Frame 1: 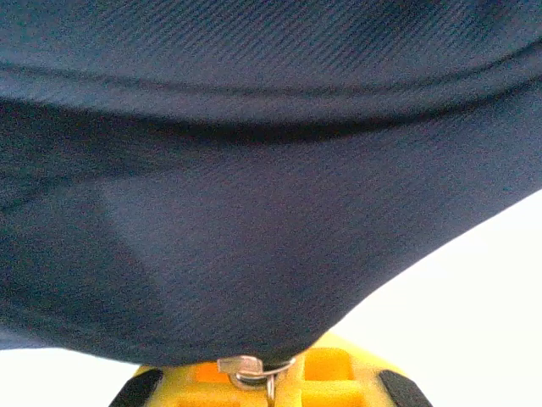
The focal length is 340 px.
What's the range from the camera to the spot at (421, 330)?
Along the camera's viewing axis, the spot at (421, 330) is 8.0 inches out.

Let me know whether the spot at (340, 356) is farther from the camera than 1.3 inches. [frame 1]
yes

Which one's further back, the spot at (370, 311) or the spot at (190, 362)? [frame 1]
Between the spot at (370, 311) and the spot at (190, 362), the one lying at greater depth is the spot at (370, 311).

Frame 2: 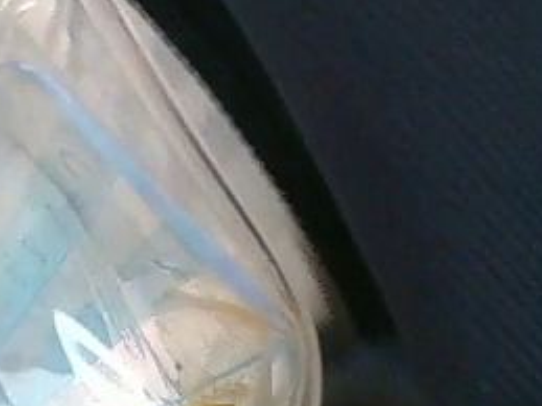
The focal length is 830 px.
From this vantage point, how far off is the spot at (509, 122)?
In this image, the depth of the spot at (509, 122) is roughly 2.8 inches.

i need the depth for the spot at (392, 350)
In camera coordinates, the spot at (392, 350) has a depth of 3.2 inches.

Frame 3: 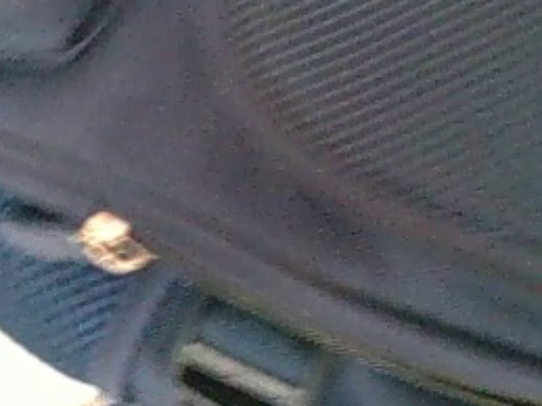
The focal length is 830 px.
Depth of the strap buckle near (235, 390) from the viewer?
The distance between the lens and the strap buckle near (235, 390) is 7.2 inches.

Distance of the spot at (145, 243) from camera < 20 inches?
yes

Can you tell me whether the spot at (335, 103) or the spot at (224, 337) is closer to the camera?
Of the spot at (224, 337) and the spot at (335, 103), the one nearer the lens is the spot at (335, 103).

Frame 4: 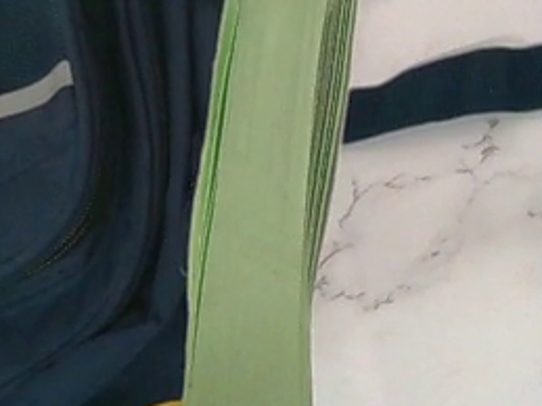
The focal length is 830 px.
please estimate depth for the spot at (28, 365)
The depth of the spot at (28, 365) is 10.3 inches.

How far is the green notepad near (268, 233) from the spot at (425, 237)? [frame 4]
Between the green notepad near (268, 233) and the spot at (425, 237), the distance is 8.7 inches.

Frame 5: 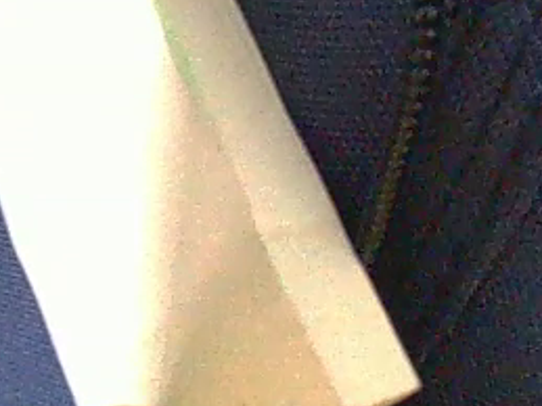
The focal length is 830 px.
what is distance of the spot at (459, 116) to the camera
The camera is separated from the spot at (459, 116) by 3.1 inches.

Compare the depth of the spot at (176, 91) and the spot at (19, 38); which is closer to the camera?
Checking the spot at (176, 91) against the spot at (19, 38), the one with less depth is the spot at (176, 91).

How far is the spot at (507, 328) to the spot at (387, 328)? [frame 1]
The spot at (507, 328) and the spot at (387, 328) are 3.1 inches apart.

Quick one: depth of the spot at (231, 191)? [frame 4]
Relative to the camera, the spot at (231, 191) sits at a depth of 3.0 inches.

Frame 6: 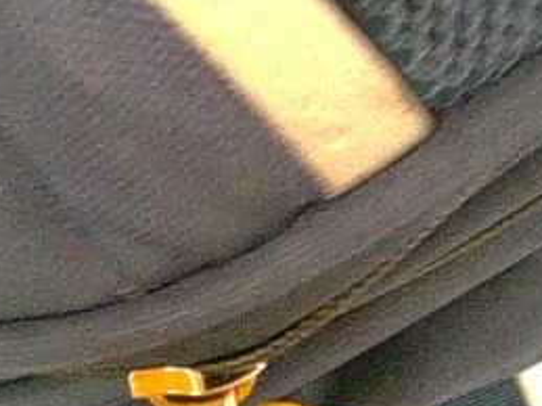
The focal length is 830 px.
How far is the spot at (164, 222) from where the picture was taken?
The distance from the camera to the spot at (164, 222) comes out to 3.2 inches.

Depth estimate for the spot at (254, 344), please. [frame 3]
The camera depth at the spot at (254, 344) is 7.1 inches.

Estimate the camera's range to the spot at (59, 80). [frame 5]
The spot at (59, 80) is at a depth of 4.1 inches.

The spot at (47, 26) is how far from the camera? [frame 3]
From where the picture was taken, the spot at (47, 26) is about 6.5 inches away.

